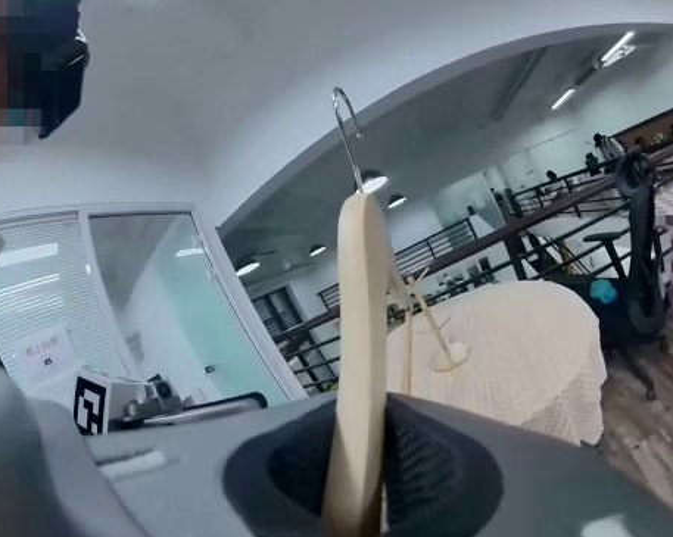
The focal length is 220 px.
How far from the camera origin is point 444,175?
6371 millimetres

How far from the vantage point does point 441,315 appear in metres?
1.106

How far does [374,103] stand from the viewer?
1.403m

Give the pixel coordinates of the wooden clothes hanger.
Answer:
(364,334)

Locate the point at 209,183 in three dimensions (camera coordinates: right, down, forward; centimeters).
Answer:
(-132.1, -88.1, 213.1)

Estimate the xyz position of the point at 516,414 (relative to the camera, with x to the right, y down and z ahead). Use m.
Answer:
(0.415, 0.346, 0.358)

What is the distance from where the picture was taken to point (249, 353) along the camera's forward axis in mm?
1916

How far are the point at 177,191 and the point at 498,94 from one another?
23.165 ft

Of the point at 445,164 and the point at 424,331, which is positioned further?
the point at 445,164

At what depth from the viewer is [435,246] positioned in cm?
729.3

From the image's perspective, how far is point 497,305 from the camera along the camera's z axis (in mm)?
857

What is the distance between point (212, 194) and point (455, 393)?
8.272 feet

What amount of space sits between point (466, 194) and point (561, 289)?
25.149 ft

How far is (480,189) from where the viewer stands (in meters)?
6.640

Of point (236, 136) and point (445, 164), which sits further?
point (445, 164)

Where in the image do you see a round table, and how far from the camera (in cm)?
(545, 355), 44.5 cm

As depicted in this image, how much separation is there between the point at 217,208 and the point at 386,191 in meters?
5.975

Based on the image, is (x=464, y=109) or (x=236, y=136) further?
(x=464, y=109)

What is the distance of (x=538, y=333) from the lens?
540 mm

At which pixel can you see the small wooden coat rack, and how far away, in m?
(438,331), 0.735 m
